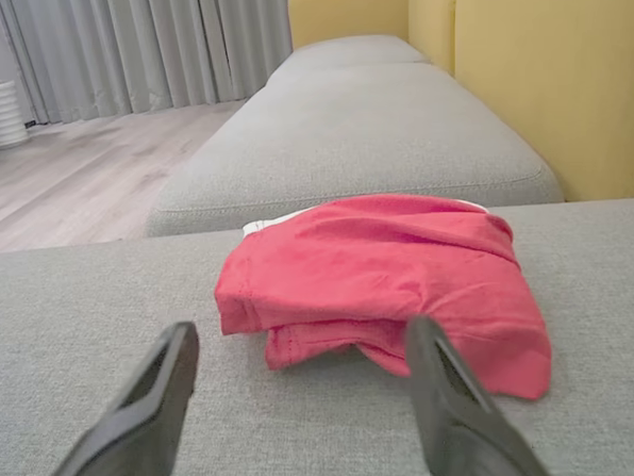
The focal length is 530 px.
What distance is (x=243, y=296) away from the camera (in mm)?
243

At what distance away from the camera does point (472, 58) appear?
134.0 cm

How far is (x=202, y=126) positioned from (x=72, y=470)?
3.110m

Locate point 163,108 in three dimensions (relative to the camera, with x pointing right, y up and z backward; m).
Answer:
(-1.108, 0.927, -3.835)

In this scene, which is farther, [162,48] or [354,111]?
[162,48]

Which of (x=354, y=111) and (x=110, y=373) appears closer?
(x=110, y=373)

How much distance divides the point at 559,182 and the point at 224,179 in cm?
46.9

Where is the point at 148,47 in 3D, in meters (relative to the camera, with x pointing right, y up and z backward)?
(-1.162, 1.302, -3.696)

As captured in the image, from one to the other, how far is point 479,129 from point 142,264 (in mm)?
570

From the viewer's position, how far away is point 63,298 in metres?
0.374

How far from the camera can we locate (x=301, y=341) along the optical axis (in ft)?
0.787

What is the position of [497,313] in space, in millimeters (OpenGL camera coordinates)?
(81, -34, -236)

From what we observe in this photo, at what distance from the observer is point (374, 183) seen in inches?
26.59

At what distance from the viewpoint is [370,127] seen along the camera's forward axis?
83.3 cm

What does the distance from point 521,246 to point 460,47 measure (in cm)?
127.6

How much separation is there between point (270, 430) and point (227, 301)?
2.48 inches

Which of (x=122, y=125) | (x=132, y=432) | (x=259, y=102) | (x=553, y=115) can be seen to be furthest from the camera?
(x=122, y=125)

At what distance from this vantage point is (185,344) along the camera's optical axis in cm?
9.9

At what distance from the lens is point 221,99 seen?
3.804 meters

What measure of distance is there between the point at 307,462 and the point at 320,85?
113.7 centimetres

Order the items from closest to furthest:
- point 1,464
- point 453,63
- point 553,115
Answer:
point 1,464
point 553,115
point 453,63

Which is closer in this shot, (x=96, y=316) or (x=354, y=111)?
(x=96, y=316)

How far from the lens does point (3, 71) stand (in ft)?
11.858
